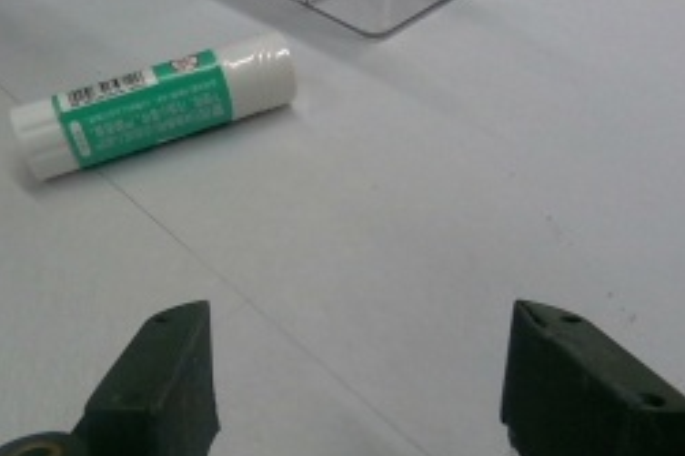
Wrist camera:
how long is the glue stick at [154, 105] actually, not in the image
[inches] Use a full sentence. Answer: The longest side of the glue stick at [154, 105] is approximately 3.8 inches.
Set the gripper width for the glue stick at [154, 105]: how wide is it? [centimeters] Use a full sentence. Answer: The span of the glue stick at [154, 105] from edge to edge is 2.4 centimeters.
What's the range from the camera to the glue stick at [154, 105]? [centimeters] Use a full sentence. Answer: Looking through the camera, the glue stick at [154, 105] is about 19.8 centimeters away.
